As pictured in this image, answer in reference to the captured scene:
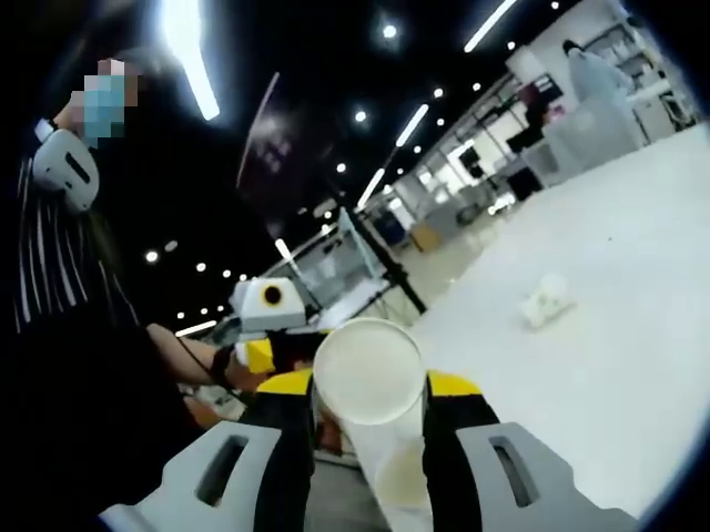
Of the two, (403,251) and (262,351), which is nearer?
(262,351)

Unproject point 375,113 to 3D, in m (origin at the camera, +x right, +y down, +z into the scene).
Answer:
(0.140, -2.604, 3.303)

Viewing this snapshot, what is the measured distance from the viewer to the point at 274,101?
55.0 centimetres

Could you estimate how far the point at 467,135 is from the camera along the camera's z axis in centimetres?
442.8

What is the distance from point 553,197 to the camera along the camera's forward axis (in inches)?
27.11

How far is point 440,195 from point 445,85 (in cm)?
248.6

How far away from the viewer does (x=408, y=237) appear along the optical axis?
5.279 m

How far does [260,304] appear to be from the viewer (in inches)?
9.96

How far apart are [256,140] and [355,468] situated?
3.132 ft

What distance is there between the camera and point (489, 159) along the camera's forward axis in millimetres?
4403

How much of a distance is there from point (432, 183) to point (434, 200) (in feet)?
1.282

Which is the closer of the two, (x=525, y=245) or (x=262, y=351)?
(x=262, y=351)

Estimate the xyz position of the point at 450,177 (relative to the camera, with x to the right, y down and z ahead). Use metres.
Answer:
(1.904, -2.090, 4.833)

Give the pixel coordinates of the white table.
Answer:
(621, 333)

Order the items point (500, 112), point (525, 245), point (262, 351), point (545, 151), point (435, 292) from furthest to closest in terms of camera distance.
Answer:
point (500, 112) → point (435, 292) → point (545, 151) → point (525, 245) → point (262, 351)

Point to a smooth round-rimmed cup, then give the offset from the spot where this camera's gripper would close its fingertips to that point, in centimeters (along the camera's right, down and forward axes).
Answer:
(367, 371), offset (-1.1, -0.8, -2.7)

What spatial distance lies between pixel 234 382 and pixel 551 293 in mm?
526

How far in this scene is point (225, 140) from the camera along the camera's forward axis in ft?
6.715

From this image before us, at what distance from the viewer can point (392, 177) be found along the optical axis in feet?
16.687
